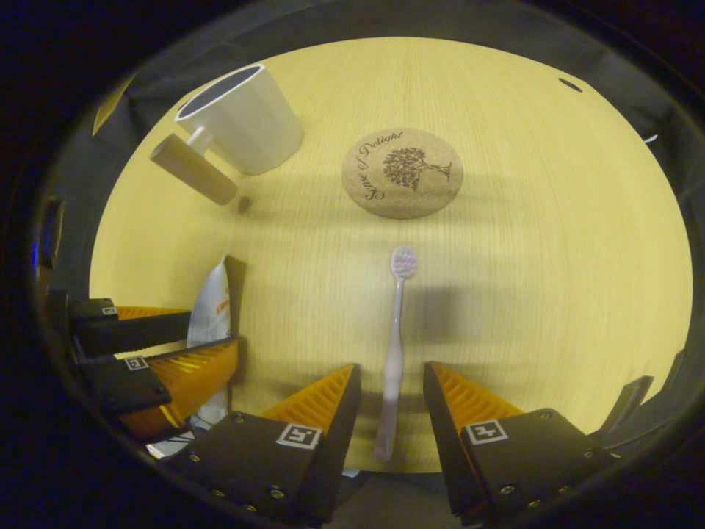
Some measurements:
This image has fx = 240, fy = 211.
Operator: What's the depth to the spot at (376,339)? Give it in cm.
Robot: 12.7 cm
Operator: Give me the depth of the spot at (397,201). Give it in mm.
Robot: 135 mm
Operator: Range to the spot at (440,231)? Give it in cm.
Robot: 13.0 cm
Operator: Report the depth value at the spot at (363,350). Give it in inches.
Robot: 5.0 in
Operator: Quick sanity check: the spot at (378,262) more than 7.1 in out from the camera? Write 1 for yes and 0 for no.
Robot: 0
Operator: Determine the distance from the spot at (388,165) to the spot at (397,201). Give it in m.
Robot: 0.031 m
